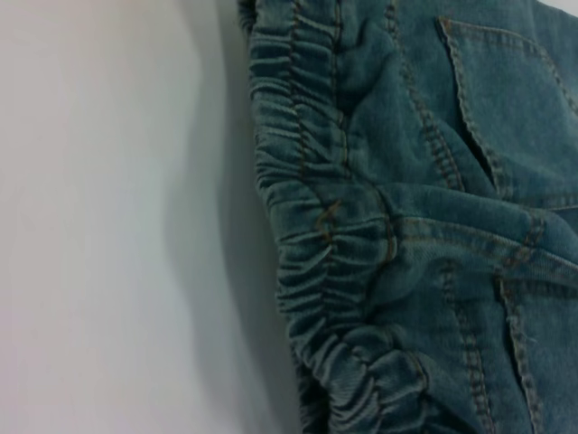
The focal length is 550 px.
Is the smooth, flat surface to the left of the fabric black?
No, the surface to the left of the fabric is white.
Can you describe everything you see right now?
I see a blue denim garment with a gathered elastic waistband, visible stitching and patch pockets, filling the right side of my view. It is lying on a plain white surface, which takes up the left side and has a soft shadow next to the fabric.
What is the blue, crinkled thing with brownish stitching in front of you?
It is a denim garment, likely a pair of jeans or shorts.
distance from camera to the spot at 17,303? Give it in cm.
15.7 cm
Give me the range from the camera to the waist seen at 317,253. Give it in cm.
18.5 cm
